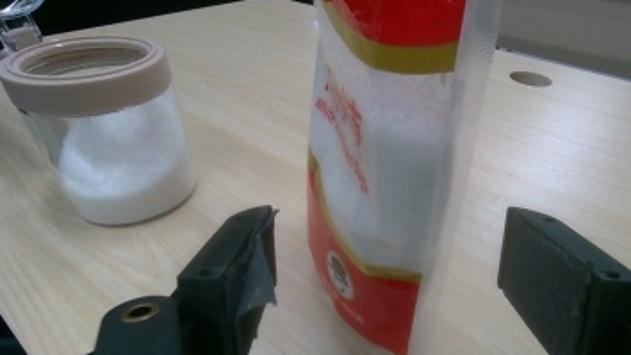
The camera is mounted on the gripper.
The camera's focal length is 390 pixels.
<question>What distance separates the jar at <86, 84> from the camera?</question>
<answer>Approximately 18.6 cm.</answer>
